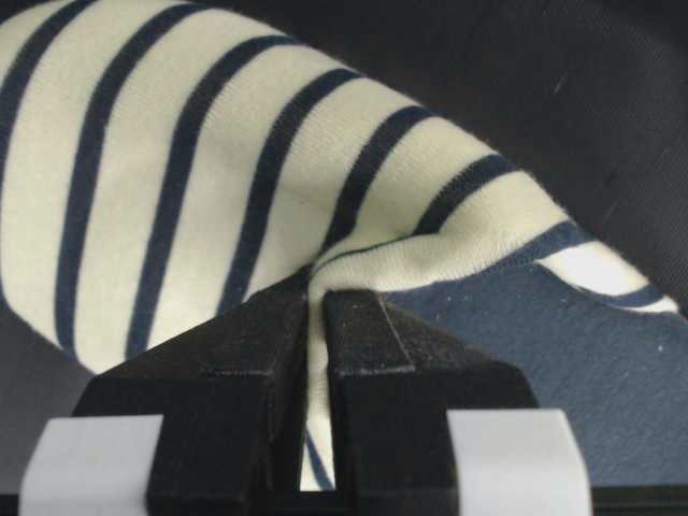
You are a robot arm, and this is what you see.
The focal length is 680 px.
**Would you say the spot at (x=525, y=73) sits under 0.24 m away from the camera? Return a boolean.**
true

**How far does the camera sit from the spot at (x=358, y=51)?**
I'd estimate 17.5 cm.

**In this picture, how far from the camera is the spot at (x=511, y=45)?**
Estimated at 17.2 cm.

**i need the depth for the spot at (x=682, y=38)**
Somewhere near 16.9 cm.

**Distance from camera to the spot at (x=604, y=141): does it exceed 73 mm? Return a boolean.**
true

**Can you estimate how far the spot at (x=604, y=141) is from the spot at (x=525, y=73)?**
roughly 2.7 cm

